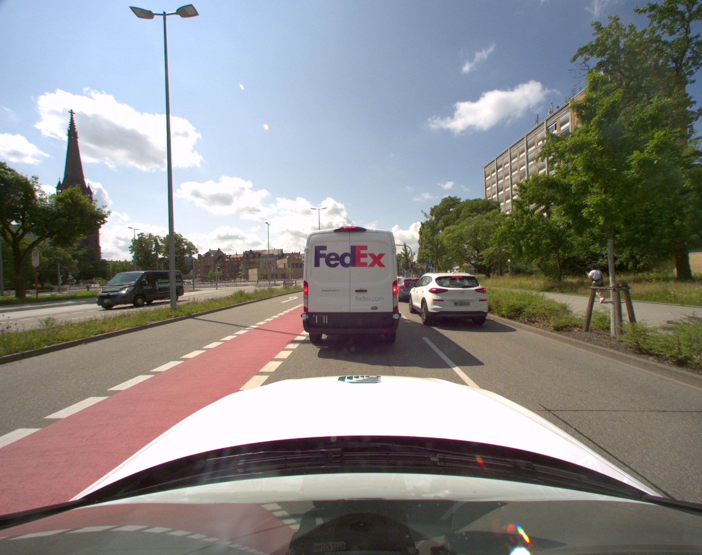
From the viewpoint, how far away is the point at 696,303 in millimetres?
8844

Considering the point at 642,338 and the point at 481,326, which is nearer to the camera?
the point at 642,338

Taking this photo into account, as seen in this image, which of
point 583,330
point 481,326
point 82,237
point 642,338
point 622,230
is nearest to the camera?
point 642,338

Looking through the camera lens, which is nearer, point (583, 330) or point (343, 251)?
point (343, 251)

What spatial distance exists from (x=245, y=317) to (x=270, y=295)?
9.03m

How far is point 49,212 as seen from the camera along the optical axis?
21971 millimetres

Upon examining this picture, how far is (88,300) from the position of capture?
20.0m

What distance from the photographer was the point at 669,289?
10.5 metres

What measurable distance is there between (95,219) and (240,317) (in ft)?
81.3

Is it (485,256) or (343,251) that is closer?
(343,251)

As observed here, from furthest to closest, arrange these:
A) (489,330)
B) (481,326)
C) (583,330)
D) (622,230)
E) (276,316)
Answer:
(622,230), (276,316), (481,326), (489,330), (583,330)

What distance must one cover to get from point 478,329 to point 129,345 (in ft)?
28.6

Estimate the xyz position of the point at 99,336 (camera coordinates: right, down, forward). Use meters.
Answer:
(-6.43, 1.49, 6.58)

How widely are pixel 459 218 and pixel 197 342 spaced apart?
59.8m

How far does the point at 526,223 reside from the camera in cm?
1643

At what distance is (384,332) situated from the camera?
513 centimetres

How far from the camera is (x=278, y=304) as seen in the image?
14606 mm

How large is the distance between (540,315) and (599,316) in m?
1.44

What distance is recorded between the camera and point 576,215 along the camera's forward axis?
19.9ft

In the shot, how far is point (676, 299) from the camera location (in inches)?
382

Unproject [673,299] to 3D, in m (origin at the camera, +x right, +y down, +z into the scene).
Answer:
(11.76, 0.85, 9.74)

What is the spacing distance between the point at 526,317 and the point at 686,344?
4.07 metres

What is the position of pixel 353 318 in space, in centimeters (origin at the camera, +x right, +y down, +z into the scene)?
(-5, 84, 524)
